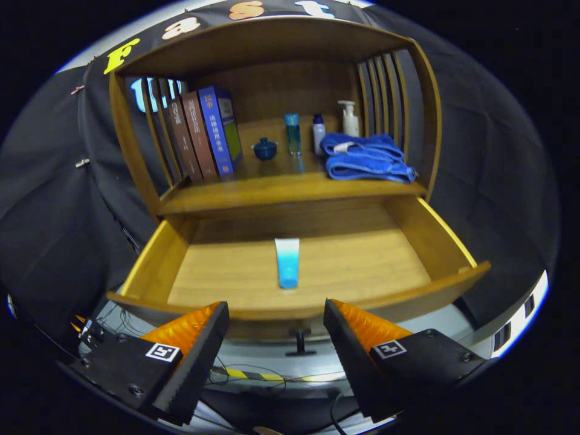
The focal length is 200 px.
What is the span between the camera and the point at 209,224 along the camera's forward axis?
0.452 meters

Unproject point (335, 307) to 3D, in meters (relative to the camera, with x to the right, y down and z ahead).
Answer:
(0.033, 0.073, 0.124)

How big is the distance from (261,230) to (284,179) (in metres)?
0.135

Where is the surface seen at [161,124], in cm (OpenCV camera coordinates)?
(-31.3, -27.1, 36.1)

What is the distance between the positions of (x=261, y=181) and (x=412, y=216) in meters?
0.320

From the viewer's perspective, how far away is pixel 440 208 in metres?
0.778

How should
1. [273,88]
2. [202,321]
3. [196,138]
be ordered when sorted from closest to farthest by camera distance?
[202,321] < [196,138] < [273,88]

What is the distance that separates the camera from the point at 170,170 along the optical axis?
389 mm

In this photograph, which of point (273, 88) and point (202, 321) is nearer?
point (202, 321)

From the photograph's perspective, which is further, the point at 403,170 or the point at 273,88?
the point at 273,88

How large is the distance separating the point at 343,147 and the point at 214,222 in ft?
1.147

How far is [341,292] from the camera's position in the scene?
0.280 metres

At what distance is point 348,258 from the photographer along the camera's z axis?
337mm

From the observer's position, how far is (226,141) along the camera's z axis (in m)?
0.436

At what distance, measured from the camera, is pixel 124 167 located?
0.848 m

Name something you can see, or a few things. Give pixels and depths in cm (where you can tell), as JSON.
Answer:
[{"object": "blue tube", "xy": [288, 264]}, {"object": "small blue lidded pot", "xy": [265, 148], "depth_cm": 49.3}, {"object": "countertop", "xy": [272, 190], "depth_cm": 36.8}, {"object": "small bottle", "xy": [318, 134]}, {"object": "pump bottle", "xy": [350, 118], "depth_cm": 46.7}]

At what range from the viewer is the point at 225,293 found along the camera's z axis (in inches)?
11.55

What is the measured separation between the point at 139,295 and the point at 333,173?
0.419 meters
